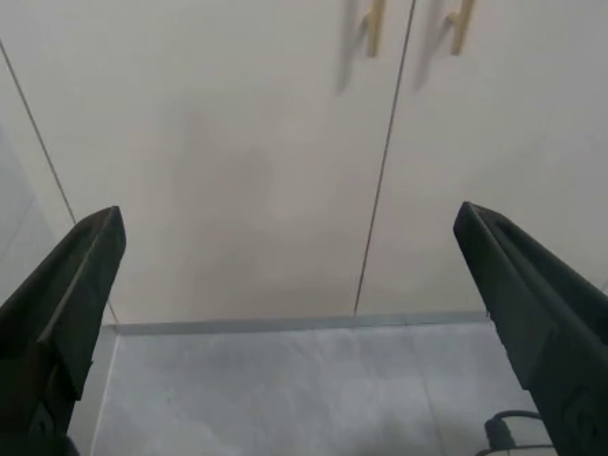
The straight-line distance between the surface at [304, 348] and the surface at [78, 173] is 52 cm.
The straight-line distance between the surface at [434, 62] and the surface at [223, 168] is 26 cm.
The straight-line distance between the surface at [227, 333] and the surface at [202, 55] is 57 cm.
